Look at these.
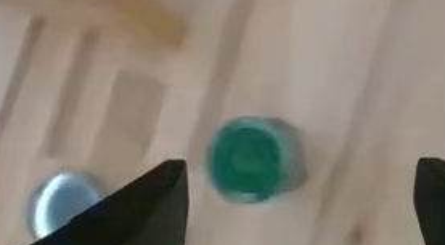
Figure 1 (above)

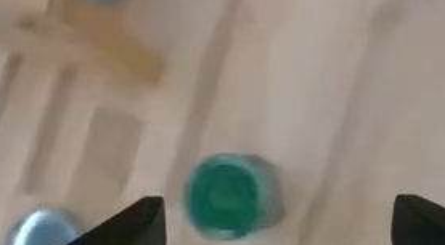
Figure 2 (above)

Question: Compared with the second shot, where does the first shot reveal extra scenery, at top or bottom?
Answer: Bottom.

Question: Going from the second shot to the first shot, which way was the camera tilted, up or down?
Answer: Down.

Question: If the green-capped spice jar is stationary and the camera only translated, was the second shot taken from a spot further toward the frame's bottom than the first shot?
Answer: No.

